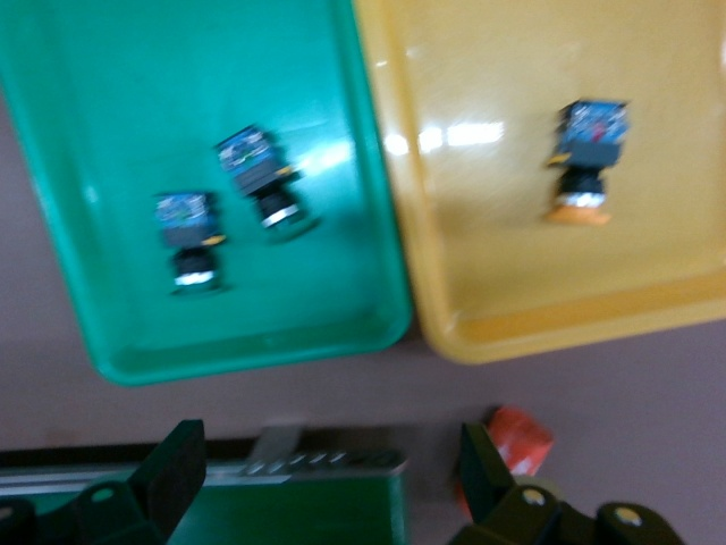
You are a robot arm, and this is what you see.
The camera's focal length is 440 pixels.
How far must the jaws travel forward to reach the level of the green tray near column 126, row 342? About 7.6 inches, forward only.
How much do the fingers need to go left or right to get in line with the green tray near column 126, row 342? Estimate: 7.2 inches to the left.
